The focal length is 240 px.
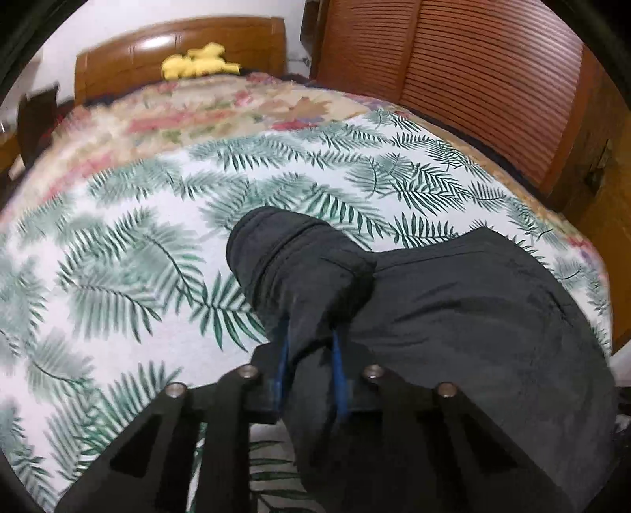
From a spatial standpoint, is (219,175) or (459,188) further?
(459,188)

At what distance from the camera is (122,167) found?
1.066 feet

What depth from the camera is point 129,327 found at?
146 mm

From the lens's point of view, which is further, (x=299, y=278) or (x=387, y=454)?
(x=299, y=278)

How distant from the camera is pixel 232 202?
0.877 feet

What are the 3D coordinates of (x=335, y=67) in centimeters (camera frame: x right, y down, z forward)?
(12.6, -111.0, 104.5)

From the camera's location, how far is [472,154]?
43.5cm

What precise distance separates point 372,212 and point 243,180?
0.175m

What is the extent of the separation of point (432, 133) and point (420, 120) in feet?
0.335

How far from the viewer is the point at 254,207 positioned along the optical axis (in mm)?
264

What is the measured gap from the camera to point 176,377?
12.9 cm

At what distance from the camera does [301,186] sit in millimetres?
305

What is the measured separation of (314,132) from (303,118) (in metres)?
0.113

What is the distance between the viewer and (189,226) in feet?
0.765

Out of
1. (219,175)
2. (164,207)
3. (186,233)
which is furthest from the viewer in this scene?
(219,175)

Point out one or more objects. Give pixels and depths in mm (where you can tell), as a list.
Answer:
- palm-leaf sheet (118,237): 210 mm
- wooden headboard (130,63)
- floral blanket (178,111): 646 mm

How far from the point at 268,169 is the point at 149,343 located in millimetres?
279

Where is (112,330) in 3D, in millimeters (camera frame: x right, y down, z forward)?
(-163, 55, 140)
